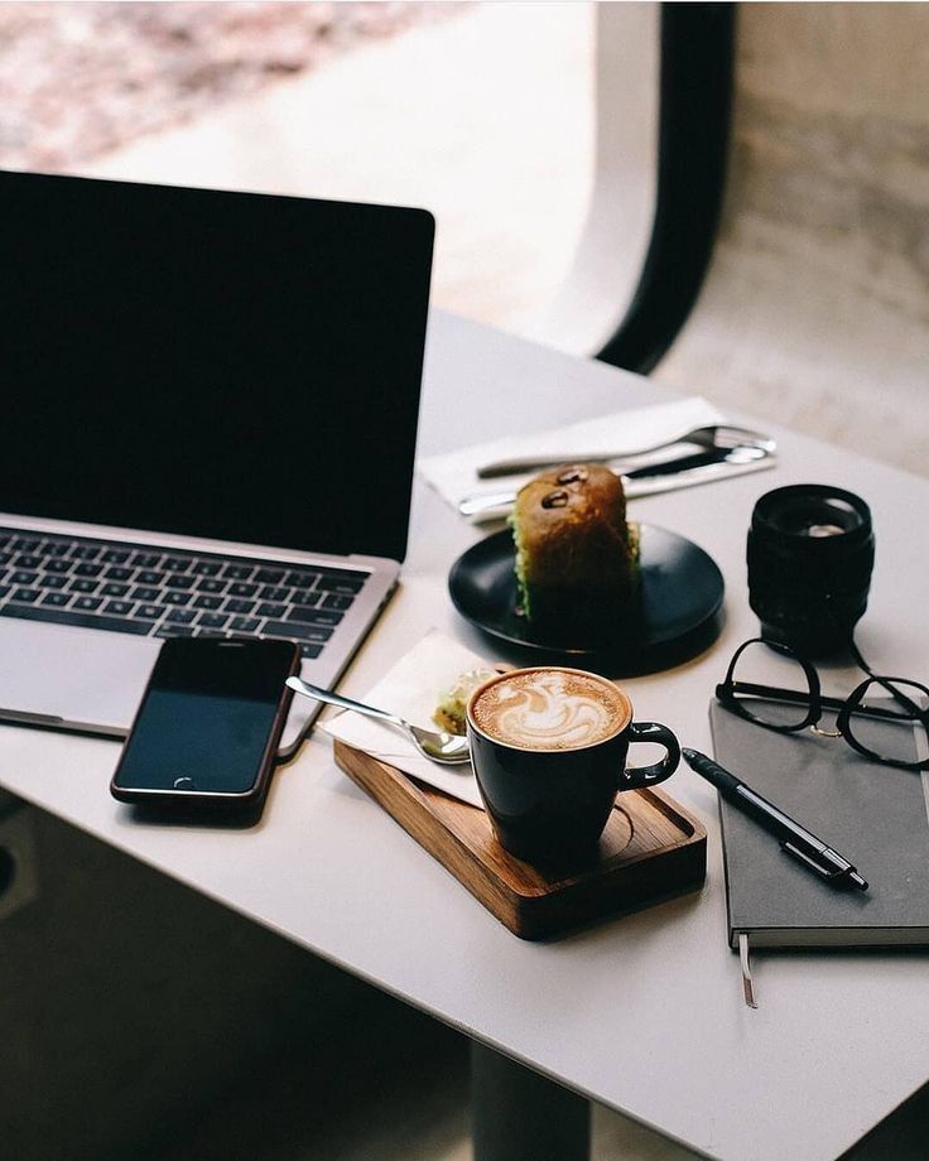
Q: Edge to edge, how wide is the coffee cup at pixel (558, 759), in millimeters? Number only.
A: 90
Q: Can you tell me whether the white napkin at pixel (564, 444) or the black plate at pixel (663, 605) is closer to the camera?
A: black plate
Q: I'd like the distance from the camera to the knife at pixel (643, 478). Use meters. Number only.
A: 1.346
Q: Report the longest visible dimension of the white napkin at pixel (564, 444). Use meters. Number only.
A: 0.190
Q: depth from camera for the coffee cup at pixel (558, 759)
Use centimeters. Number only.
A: 99.8
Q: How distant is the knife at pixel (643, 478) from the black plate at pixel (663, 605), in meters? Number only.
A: 0.158
